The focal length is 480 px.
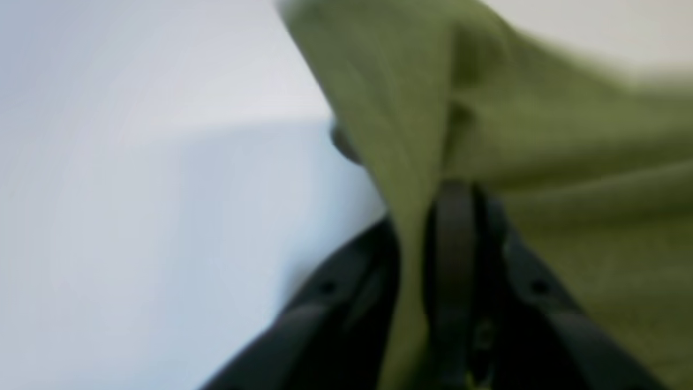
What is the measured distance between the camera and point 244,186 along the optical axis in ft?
0.691

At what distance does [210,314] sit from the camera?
19.5cm

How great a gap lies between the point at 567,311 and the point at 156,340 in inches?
6.59

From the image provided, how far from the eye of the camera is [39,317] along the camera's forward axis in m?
0.210

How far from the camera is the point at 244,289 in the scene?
0.195m

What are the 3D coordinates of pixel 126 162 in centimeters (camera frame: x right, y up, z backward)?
(-9.0, 1.3, -22.7)

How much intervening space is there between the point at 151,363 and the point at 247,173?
0.269 feet

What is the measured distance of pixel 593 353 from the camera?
6.2 cm

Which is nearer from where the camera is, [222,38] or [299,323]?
[299,323]

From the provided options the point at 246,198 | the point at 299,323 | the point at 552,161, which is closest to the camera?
the point at 299,323

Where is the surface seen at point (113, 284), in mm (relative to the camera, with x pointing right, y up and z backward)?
(-90, -36, -208)

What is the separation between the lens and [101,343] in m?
0.200

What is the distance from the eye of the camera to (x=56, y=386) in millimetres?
198

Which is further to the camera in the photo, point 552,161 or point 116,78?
point 116,78

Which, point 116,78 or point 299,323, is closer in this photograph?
point 299,323

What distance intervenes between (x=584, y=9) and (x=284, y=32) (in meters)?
0.135

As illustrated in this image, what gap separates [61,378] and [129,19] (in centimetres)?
16.1

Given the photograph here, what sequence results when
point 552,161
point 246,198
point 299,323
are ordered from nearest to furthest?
1. point 299,323
2. point 552,161
3. point 246,198

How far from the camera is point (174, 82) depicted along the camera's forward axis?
0.237 metres

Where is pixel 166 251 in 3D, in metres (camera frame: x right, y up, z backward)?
(-0.070, -0.024, -0.208)

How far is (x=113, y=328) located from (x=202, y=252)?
0.142ft

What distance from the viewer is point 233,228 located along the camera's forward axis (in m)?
0.205

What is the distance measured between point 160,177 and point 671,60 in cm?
22.2
